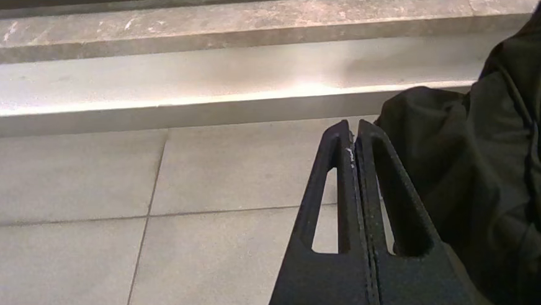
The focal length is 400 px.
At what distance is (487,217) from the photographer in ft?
1.376

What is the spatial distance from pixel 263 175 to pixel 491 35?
55.7 cm

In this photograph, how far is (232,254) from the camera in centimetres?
80.1

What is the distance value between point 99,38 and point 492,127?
70.5 centimetres

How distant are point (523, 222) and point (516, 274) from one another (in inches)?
2.19

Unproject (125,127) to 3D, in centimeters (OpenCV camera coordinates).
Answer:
(-34.0, -6.2, 101.9)

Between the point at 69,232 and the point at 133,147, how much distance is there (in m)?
0.228

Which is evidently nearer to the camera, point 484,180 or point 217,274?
point 484,180

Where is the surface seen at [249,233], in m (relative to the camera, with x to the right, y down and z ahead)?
(-0.038, 0.160, 0.824)

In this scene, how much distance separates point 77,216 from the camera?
90.4 centimetres

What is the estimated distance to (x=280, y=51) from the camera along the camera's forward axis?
33.25 inches

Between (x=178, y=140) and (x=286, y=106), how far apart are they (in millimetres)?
267

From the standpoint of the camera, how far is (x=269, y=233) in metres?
0.818

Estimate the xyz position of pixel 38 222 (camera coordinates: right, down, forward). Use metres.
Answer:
(-0.476, 0.145, 0.907)

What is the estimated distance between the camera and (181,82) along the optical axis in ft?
3.013

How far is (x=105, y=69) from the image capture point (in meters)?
0.893

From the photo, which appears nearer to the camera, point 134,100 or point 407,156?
point 407,156

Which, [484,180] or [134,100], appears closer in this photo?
[484,180]

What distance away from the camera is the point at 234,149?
959mm

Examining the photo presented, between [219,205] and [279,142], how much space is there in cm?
20.1

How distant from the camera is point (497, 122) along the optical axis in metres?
0.462
